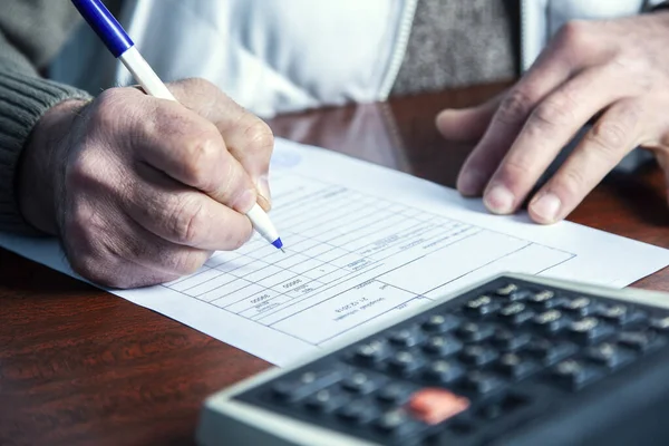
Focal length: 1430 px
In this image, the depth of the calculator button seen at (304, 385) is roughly 45.2 cm.
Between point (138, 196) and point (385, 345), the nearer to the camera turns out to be point (385, 345).
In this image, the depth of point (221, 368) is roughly 52.5 cm.
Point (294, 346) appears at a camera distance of 53.2 cm.
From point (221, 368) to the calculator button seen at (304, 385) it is 8.0 cm.
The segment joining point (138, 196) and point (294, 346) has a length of 9.8 cm.
